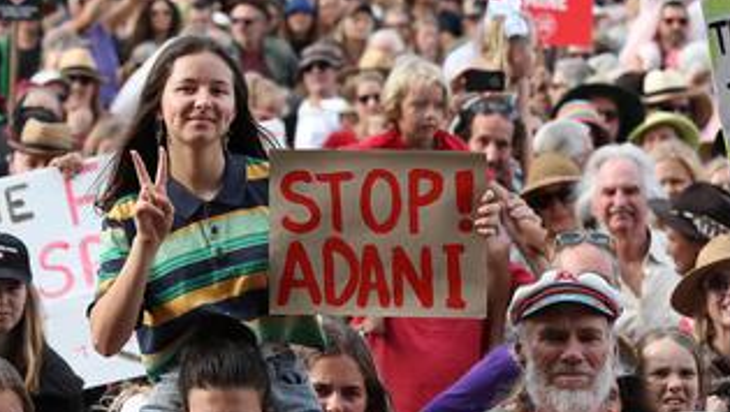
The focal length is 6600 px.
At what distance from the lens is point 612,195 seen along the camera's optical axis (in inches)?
950

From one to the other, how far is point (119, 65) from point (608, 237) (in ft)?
66.2

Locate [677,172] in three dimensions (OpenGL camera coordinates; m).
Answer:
(1.31, 0.14, -27.74)

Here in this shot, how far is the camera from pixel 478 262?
17339 mm

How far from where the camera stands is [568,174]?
975 inches

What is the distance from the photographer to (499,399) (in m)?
18.7

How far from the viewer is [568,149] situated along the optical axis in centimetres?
2724

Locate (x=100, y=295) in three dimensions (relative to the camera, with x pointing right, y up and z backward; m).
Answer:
(-0.66, -0.22, -16.41)

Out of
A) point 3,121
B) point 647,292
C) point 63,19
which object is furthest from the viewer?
point 63,19

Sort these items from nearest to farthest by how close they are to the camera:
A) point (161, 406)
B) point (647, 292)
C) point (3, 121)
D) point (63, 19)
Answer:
point (161, 406), point (647, 292), point (3, 121), point (63, 19)

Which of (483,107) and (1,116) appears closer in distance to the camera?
(483,107)

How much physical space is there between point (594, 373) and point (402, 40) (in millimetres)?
26383

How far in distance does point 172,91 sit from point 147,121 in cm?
39

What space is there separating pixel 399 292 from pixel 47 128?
10395mm

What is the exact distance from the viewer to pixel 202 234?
54.4 feet

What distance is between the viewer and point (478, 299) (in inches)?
681

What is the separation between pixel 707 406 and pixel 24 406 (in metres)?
3.01

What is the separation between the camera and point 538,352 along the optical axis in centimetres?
1669

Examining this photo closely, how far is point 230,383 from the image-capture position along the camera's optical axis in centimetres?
1599

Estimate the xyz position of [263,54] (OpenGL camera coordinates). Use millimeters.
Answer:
(-643, 958, -41618)

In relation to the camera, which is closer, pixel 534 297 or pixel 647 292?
pixel 534 297

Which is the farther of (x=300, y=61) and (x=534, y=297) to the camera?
(x=300, y=61)

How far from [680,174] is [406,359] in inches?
270
